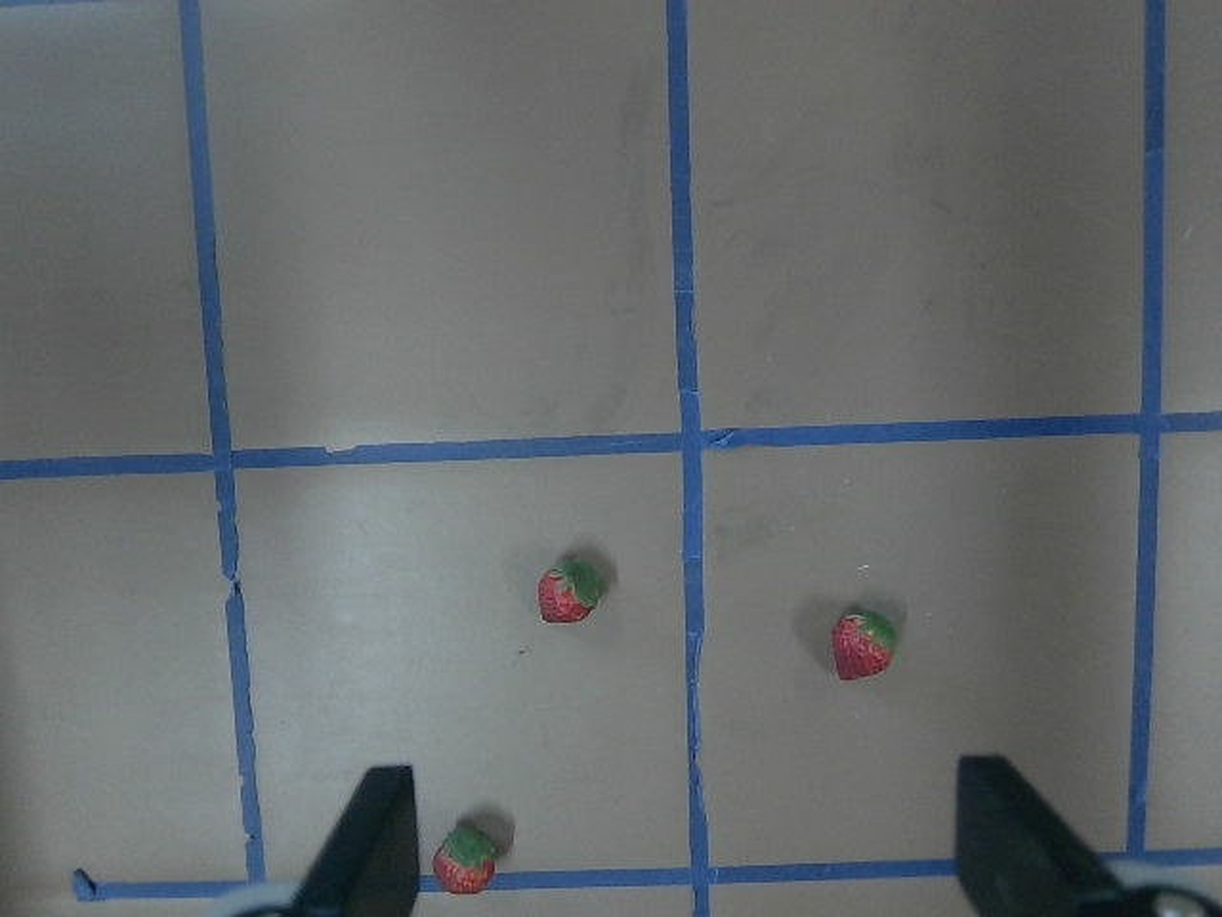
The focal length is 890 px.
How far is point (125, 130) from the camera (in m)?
0.45
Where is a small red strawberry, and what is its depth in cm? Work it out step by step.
Location: (863, 635)
Edges: (864, 610), (864, 677)
Apparent size = 677 - 610 = 67 px
Real size ≈ 3.3 cm
Depth = focal length * real size / apparent size = 890 * 3.3 / 67 = 43.8 cm
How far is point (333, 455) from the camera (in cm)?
46.1
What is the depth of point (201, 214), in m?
0.45
